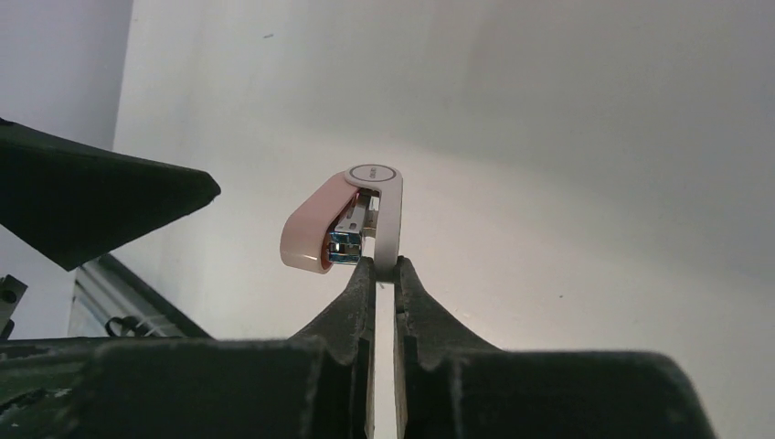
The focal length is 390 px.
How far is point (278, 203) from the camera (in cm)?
34.5
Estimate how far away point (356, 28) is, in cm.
29.7
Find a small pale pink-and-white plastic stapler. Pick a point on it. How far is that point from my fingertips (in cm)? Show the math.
Where the fingertips would meet: at (386, 265), depth ~ 14.9 cm
Small pale pink-and-white plastic stapler: at (351, 210), depth ~ 15.7 cm
Forward = object depth - fingertip depth = 15.7 - 14.9 = 0.8 cm
Right of the fingertips ~ -1.4 cm
Down from the fingertips ~ -2.1 cm
Total distance = sqrt(forward**2 + right**2 + down**2) = sqrt(0.8**2 + (-1.4)**2 + (-2.1)**2) = 2.6 cm
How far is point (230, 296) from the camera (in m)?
0.383
